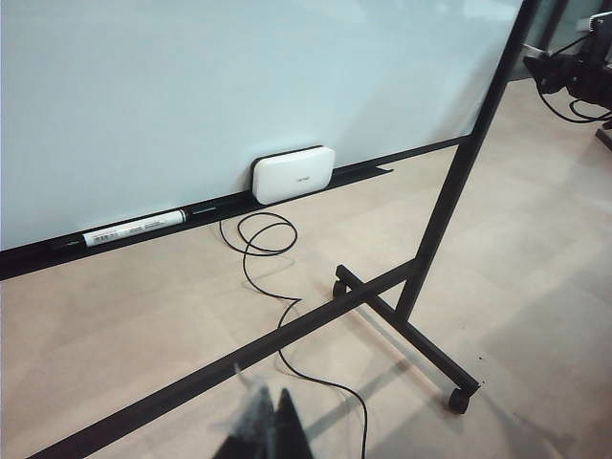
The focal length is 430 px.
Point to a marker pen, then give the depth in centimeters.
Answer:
(135, 229), 47.9 centimeters

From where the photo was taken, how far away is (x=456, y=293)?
4.999ft

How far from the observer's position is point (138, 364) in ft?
3.679

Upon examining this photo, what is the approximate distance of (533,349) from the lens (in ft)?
4.441

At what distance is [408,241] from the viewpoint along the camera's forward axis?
5.701 ft

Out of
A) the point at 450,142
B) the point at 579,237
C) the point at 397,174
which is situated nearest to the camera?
the point at 450,142

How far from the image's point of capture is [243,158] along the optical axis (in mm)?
539

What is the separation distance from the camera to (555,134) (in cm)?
302.3

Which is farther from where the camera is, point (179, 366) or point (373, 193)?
point (373, 193)

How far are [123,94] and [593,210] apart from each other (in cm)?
235.8

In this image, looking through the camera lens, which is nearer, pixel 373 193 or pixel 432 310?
pixel 432 310

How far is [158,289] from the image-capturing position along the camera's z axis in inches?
52.73

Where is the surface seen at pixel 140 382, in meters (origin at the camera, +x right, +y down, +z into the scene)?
(-0.432, 0.378, 1.082)

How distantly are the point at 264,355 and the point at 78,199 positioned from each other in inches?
19.42

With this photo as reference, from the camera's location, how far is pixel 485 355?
4.283 ft

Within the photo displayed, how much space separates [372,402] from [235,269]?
620 mm

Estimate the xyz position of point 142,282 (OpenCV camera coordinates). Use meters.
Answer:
(-0.535, 0.161, 1.353)

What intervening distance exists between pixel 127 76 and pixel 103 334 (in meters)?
0.973
